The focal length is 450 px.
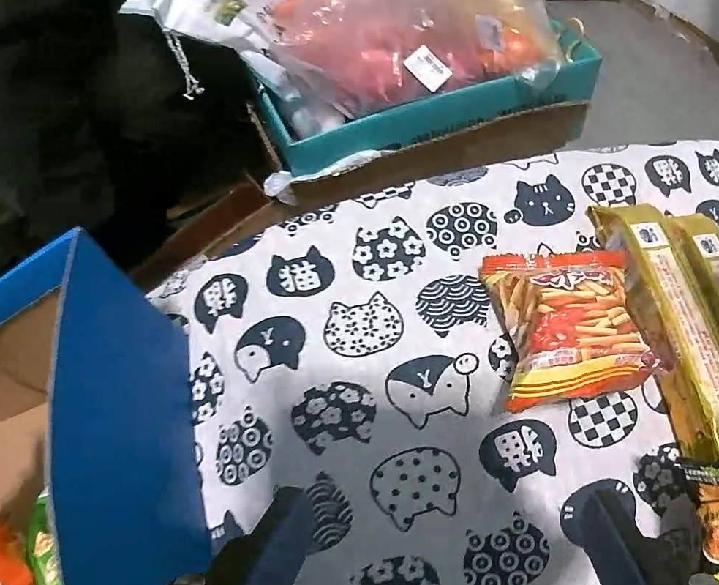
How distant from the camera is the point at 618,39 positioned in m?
1.102

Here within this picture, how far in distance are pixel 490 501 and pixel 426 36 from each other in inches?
14.67

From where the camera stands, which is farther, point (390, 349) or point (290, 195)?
point (290, 195)

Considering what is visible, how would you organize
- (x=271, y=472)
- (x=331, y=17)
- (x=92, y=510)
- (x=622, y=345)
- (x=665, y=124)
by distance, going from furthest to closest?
(x=665, y=124)
(x=331, y=17)
(x=271, y=472)
(x=622, y=345)
(x=92, y=510)

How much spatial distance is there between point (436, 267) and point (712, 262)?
0.532 ft

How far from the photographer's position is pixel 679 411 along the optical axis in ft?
0.586

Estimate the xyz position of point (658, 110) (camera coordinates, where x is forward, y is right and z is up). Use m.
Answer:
(0.882, 0.708, 0.500)

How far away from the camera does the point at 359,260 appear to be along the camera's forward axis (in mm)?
258

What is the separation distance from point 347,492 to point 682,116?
119.1 centimetres

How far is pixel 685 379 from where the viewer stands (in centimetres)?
17.3

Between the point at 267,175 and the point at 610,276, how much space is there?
21.27 inches

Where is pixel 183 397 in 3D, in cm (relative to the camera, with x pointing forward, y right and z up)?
(22.9, -9.9, -5.3)

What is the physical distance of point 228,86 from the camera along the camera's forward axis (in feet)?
1.521

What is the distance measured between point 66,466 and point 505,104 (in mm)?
441

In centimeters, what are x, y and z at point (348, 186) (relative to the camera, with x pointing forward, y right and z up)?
(42.4, -1.3, 10.2)

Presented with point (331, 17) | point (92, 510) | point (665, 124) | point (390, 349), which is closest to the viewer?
point (92, 510)

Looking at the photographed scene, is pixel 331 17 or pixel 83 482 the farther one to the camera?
pixel 331 17

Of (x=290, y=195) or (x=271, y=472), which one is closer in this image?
(x=271, y=472)

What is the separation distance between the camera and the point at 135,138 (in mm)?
483

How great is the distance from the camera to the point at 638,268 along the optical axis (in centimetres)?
20.8

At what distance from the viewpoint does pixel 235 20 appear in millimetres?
381

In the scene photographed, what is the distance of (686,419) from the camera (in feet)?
0.567

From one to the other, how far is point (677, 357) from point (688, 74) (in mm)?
1334
